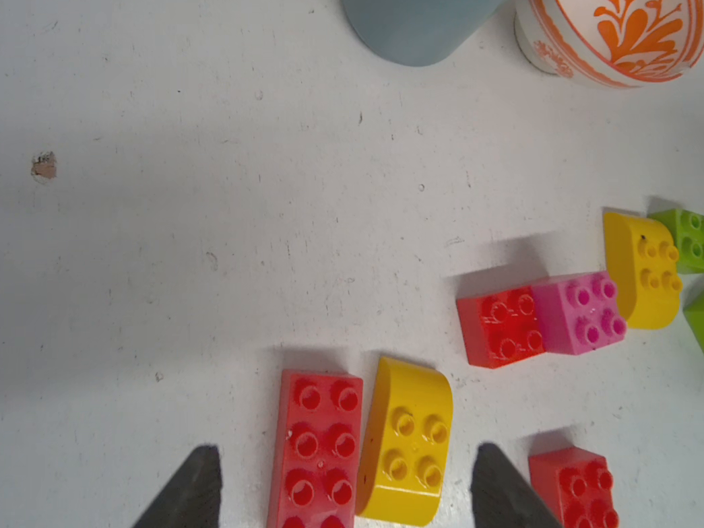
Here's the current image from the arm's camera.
Prompt: Would you say the pink brick at (x=578, y=316) sits to the right of the claw?
A) Yes B) No
Response: A

Prompt: The bowl at (x=614, y=8) vs. the yellow curved-end brick at (x=412, y=407): which is farther from the gripper fingertips?
A) the bowl B) the yellow curved-end brick
Response: A

Prompt: Would the fingertips overshoot the level of the pink brick at (x=578, y=316) were the gripper moved 5 centimetres forward along its axis?
A) Yes B) No
Response: B

Prompt: in the photo, does the bowl at (x=614, y=8) have to go down or up to get to the pink brick at (x=578, y=316)?
A) up B) down
Response: B

